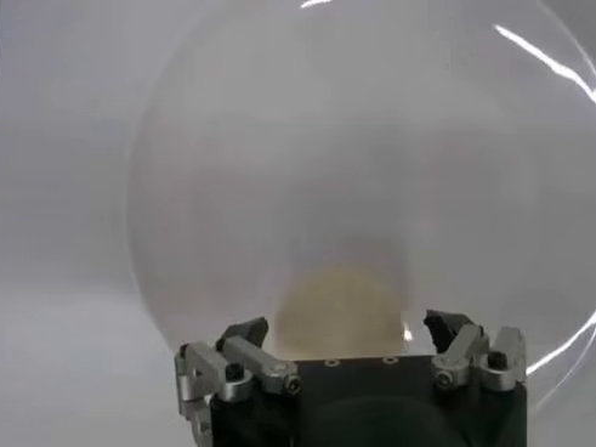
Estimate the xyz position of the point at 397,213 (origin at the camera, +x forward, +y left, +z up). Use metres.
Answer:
(0.261, -0.066, 0.007)

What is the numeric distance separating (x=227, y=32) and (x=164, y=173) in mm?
98

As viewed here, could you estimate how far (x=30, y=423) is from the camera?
264 mm

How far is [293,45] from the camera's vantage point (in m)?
0.265

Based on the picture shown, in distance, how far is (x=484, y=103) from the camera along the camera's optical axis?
261 millimetres

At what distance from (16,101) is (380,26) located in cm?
24.9

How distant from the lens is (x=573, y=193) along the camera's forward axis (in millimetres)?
255

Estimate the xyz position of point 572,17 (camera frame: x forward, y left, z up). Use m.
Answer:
(0.269, -0.194, 0.145)

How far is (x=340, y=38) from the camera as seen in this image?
0.868 ft

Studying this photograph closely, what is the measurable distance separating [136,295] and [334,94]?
18.6 cm

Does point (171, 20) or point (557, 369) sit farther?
point (171, 20)

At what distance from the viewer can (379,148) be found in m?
0.264

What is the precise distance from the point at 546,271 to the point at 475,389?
0.154 metres

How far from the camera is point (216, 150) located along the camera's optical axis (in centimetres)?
26.5

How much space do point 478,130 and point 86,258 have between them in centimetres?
27.3

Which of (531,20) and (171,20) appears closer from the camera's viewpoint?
(531,20)

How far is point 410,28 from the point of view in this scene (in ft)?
0.859

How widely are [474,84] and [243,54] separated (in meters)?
0.154

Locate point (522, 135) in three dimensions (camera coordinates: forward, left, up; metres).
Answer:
(0.259, -0.151, 0.059)

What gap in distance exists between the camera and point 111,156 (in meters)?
0.275
